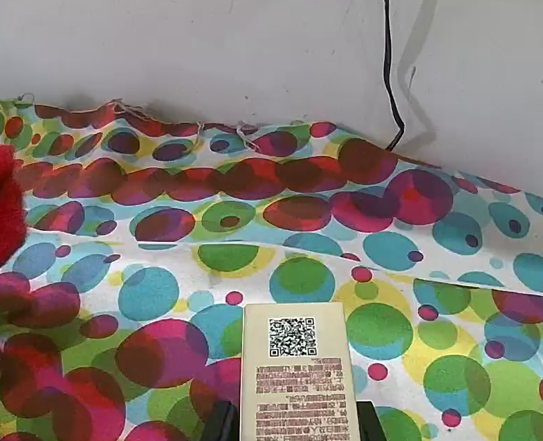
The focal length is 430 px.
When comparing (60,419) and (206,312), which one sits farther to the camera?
(206,312)

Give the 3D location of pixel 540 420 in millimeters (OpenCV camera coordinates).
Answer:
(96, 66, 116)

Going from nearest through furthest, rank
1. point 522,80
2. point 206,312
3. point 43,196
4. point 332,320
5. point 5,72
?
point 332,320 < point 206,312 < point 522,80 < point 43,196 < point 5,72

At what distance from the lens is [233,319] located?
15.5 cm

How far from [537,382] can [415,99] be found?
0.539ft

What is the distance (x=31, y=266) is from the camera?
182 millimetres

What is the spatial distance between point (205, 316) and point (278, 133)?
0.447 feet

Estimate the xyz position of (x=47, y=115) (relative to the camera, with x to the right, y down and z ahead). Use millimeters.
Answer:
(-165, -85, 283)

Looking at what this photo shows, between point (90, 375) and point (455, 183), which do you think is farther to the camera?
point (455, 183)

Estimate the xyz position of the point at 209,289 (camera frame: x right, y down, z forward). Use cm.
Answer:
(-2.4, 2.7, 16.7)

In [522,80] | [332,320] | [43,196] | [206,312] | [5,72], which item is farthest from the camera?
[5,72]

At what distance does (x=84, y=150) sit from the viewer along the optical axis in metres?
0.26

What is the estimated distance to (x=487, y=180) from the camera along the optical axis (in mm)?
228

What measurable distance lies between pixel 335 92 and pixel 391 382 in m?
0.18

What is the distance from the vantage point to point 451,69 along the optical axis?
20.8 cm

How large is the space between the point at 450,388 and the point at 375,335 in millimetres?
34

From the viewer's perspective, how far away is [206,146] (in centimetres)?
25.1

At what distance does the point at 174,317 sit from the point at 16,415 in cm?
7.3

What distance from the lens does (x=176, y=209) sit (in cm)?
20.7

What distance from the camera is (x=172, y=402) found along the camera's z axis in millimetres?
129

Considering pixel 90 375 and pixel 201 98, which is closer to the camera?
pixel 90 375

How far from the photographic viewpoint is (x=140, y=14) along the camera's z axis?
0.773 ft

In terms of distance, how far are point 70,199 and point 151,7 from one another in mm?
125
